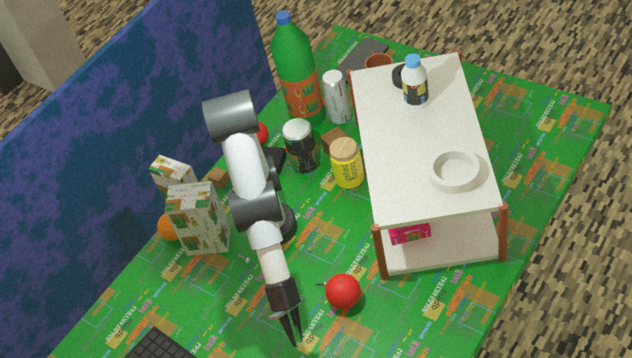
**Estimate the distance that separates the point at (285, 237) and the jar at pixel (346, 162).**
0.2 m.

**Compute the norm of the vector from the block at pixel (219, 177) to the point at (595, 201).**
1.4 m.

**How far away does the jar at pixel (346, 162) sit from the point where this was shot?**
1.7 m.

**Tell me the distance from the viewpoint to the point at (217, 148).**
2.4 m.

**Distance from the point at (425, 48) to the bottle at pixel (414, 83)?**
1.6 m.

